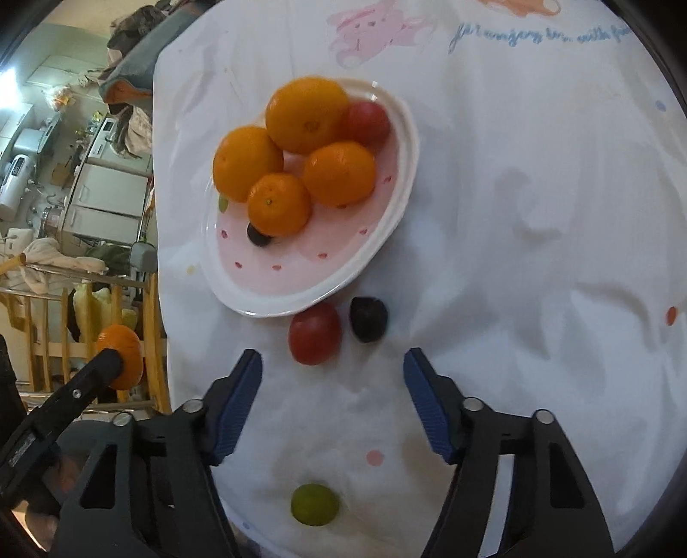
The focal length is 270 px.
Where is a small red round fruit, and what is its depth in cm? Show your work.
Pixel: (316, 334)
Edge pixels: (289, 348), (340, 323)
Apparent size = √((340 − 289)² + (348 − 323)²) = 57 px
Real size ≈ 3.3 cm
Depth = focal length × real size ÷ apparent size = 270 × 3.3 ÷ 57 = 15.6 cm
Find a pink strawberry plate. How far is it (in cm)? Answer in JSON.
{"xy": [282, 277], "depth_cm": 18.3}
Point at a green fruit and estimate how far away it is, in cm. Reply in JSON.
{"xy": [313, 502], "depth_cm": 12.1}
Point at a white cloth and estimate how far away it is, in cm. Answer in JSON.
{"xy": [533, 264], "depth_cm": 9.8}
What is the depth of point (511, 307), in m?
0.10
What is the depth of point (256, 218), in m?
0.17
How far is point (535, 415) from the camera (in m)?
0.06
